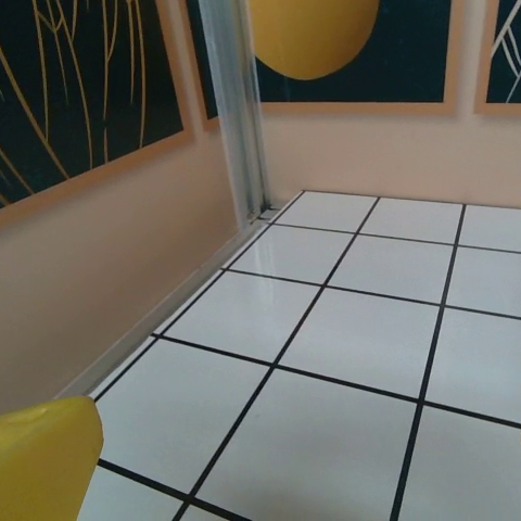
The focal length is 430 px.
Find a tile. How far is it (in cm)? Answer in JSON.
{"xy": [315, 453], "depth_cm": 23.6}
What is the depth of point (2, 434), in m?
0.073
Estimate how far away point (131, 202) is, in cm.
39.7
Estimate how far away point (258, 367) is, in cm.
29.6
